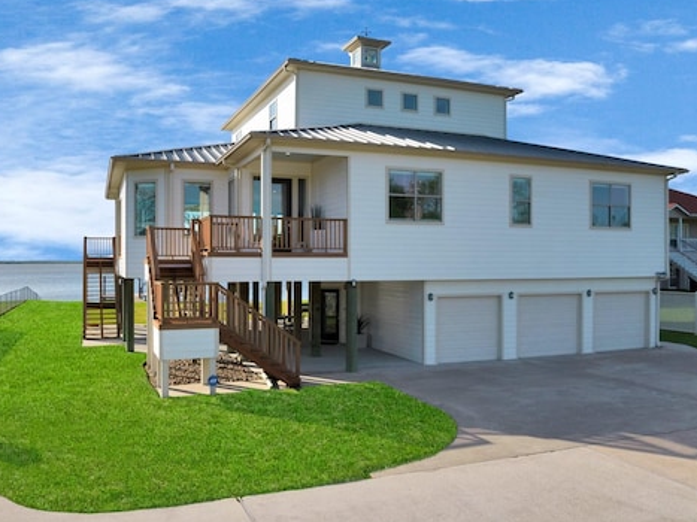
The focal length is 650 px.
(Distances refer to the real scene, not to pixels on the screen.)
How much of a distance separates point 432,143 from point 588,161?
4.56 meters

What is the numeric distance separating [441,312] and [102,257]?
13006 millimetres

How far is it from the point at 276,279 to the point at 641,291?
11.3 m

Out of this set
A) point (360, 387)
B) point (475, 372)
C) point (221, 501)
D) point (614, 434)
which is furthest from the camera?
point (475, 372)

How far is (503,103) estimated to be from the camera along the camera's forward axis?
20.7 m

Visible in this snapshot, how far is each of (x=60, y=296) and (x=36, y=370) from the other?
51.8m

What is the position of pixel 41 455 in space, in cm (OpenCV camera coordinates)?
(-402, 255, 838)

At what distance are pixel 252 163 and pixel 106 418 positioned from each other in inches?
311

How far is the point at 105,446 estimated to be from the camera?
343 inches

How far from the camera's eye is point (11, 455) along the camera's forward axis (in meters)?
8.38

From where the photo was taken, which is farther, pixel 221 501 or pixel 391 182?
pixel 391 182

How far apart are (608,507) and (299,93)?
13935 mm

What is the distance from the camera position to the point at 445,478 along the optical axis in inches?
308

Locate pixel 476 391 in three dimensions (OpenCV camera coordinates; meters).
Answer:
(2.54, 2.58, 12.82)

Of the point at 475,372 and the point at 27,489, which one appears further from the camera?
the point at 475,372

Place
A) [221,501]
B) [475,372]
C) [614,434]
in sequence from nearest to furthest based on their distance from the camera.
[221,501], [614,434], [475,372]

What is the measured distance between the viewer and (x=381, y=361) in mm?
16404

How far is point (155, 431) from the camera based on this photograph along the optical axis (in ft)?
31.0

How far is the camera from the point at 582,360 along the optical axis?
667 inches

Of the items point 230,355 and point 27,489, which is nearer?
point 27,489

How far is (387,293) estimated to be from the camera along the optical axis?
1814 cm

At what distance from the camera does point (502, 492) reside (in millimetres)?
7369

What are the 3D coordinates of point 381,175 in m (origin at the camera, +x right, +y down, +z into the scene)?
(0.76, -2.00, 15.00)
